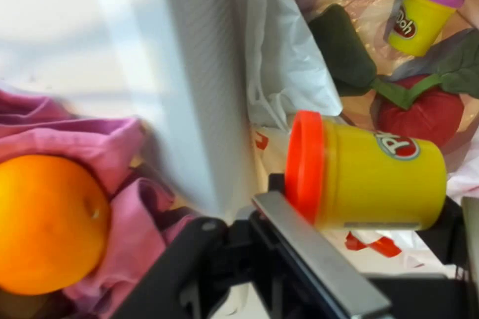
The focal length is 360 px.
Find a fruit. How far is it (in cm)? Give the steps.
Location: (36, 200)
Edge pixels: (37, 155), (37, 294)
Span in the image = 294 - 155 = 139 px
Actual span: about 7.2 cm
Distance = focal length * actual span / span in the image = 360 * 7.2 / 139 = 18.6 cm
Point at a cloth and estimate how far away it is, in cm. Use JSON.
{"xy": [18, 125], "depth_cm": 20.0}
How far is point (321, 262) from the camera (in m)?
0.09
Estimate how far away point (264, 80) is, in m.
0.28
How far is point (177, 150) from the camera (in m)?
0.23
